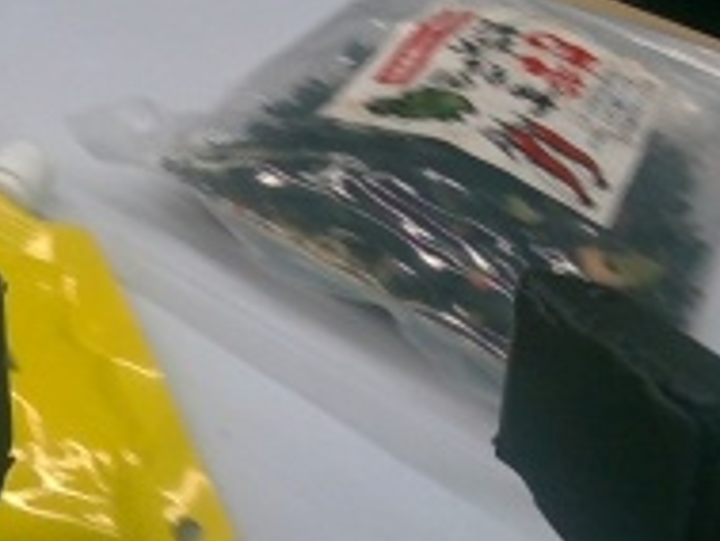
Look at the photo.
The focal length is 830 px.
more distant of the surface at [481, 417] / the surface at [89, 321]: The surface at [481, 417]
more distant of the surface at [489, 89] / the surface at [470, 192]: The surface at [489, 89]
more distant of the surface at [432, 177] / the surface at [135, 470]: The surface at [432, 177]
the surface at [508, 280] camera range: 25 cm
